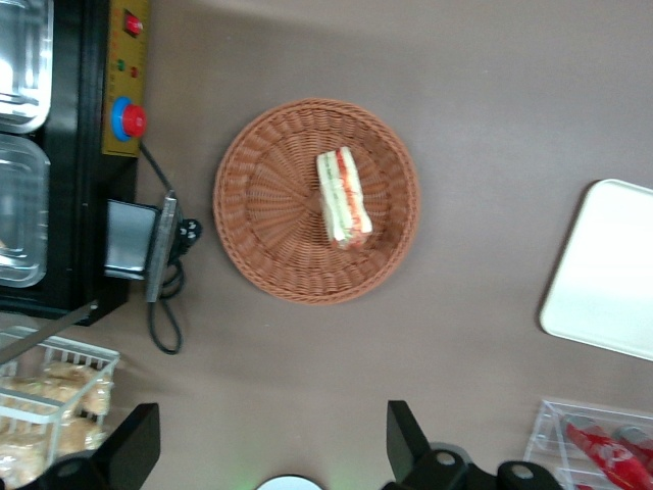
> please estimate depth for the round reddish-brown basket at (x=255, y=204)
It's about 599 millimetres away.
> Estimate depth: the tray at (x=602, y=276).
634 millimetres or so.
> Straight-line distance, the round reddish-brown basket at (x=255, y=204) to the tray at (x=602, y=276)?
Just about 565 millimetres.
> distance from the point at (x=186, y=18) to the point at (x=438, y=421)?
approx 751 millimetres
